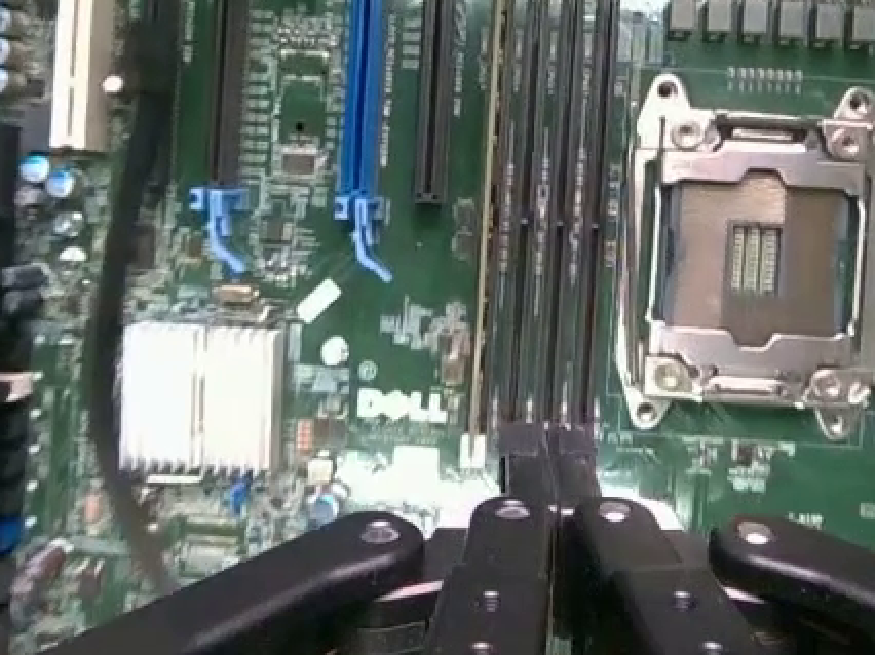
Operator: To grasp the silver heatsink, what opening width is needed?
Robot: Roughly 4.6 centimeters
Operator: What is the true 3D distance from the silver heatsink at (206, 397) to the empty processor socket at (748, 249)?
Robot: Roughly 16.3 centimeters
